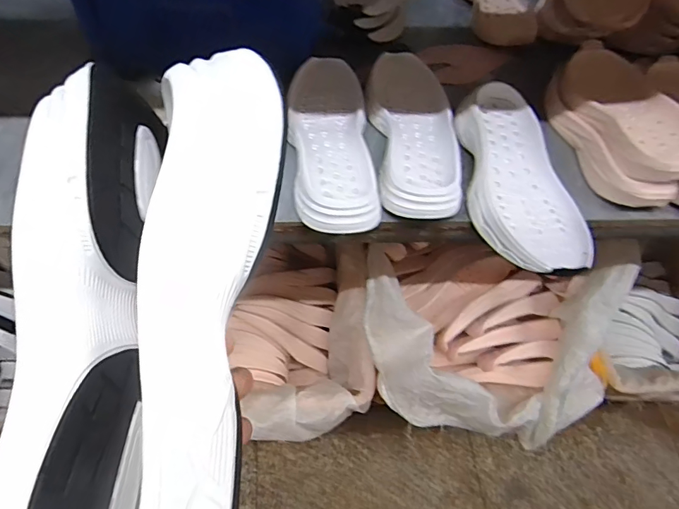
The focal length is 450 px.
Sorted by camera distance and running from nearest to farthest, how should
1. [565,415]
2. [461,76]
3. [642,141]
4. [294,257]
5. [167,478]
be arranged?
[167,478]
[642,141]
[461,76]
[565,415]
[294,257]

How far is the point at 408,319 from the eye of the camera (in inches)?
34.69

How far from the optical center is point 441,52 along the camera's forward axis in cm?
78.6

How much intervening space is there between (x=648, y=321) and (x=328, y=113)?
1107mm

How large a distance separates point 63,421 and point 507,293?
877 mm

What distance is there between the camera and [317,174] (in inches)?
21.53

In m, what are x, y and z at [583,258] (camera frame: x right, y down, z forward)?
(0.263, 0.004, 0.509)

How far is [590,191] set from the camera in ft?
2.086

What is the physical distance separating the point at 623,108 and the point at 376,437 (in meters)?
1.048

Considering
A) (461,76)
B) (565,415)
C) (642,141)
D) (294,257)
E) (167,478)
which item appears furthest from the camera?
(294,257)

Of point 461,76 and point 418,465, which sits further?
point 418,465

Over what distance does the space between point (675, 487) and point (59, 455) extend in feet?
5.513

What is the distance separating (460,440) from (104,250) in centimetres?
134.9

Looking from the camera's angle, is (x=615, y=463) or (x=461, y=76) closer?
(x=461, y=76)

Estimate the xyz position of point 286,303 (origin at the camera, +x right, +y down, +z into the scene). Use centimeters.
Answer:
(-14.1, 12.8, 118.6)

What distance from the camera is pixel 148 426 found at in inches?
6.50

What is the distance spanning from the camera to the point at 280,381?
1.084 metres

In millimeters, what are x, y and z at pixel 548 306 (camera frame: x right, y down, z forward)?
(423, 106, 951)

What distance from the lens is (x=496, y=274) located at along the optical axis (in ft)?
3.282

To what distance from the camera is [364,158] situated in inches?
22.38

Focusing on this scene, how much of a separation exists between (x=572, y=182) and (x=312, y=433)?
0.626 m

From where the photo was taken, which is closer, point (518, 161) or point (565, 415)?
point (518, 161)

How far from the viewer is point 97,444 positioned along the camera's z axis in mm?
194
